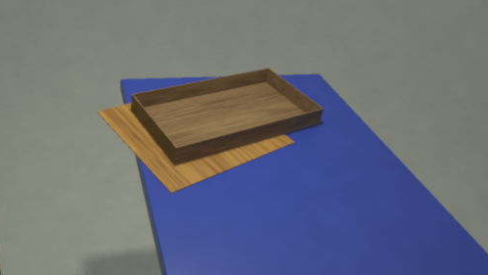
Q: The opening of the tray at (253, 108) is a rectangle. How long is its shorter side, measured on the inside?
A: 7.3 inches
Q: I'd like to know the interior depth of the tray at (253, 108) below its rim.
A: 1.4 inches
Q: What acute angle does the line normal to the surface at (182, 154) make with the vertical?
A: 90 deg
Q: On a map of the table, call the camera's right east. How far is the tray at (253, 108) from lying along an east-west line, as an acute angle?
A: 35 deg
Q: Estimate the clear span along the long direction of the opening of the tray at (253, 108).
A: 13.5 inches
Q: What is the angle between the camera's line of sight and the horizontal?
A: 35 deg
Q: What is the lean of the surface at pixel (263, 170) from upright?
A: 90 deg
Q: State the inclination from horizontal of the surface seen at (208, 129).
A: 0 deg
